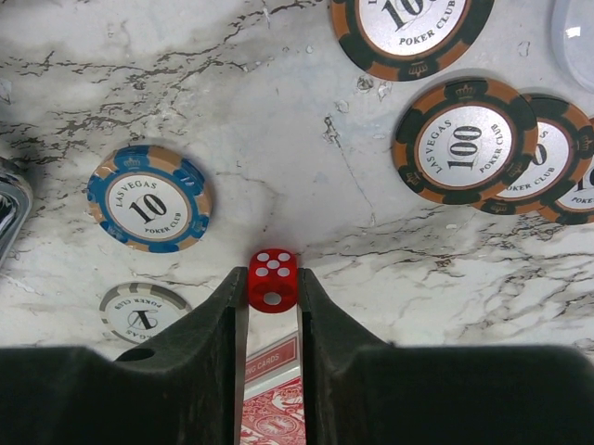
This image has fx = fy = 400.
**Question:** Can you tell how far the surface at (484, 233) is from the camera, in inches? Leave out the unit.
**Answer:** 5.8

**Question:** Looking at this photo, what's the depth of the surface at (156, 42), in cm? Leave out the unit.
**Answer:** 10.7

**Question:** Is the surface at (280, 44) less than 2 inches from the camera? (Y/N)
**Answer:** N.

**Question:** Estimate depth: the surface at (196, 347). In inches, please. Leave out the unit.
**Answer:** 3.0

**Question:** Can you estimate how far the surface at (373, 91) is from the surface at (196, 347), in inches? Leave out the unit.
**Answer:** 3.3

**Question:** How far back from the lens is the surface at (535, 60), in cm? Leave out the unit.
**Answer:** 11.0

